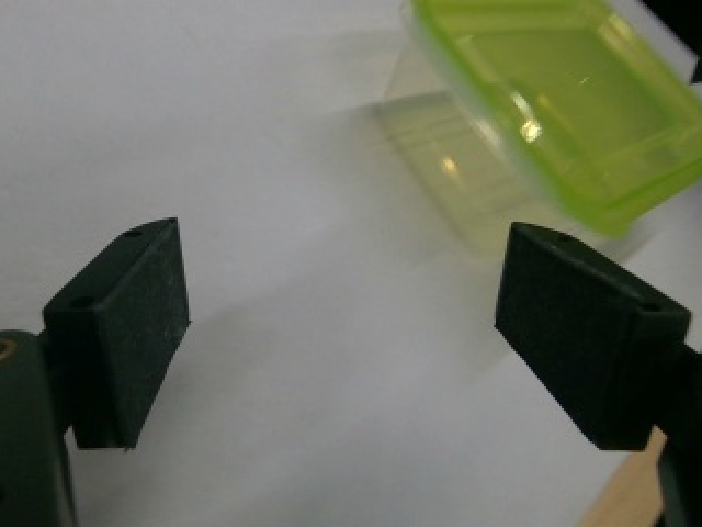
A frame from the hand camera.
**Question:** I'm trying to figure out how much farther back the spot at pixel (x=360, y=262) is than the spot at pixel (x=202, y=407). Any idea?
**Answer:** Approximately 4.7 cm.

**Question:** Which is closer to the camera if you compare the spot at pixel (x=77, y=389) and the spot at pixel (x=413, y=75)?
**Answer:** The spot at pixel (x=77, y=389) is in front.

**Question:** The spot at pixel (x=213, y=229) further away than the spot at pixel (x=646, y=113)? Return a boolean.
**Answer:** False

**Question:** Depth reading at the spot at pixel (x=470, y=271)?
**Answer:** Around 18.6 cm.

